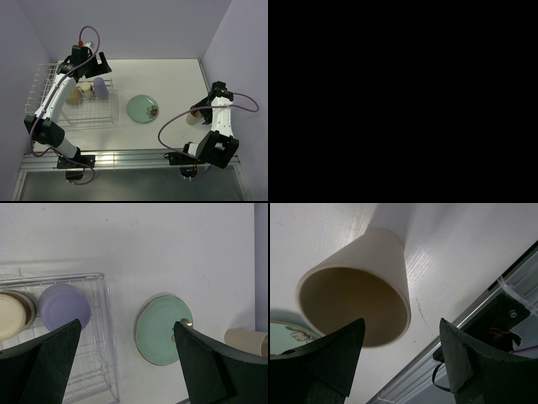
how much farther the green flower plate @ (163, 331) is than the lavender cup @ (65, 305)	27.1 cm
point (173, 275) vs point (219, 257) closest	Point (173, 275)
range point (173, 275) to the green flower plate @ (163, 331)	16.8 cm
point (6, 273) distance from viewpoint	32.2 cm
point (151, 363) z-depth	45.3 cm
point (202, 269) vs point (104, 350) farther	Point (202, 269)
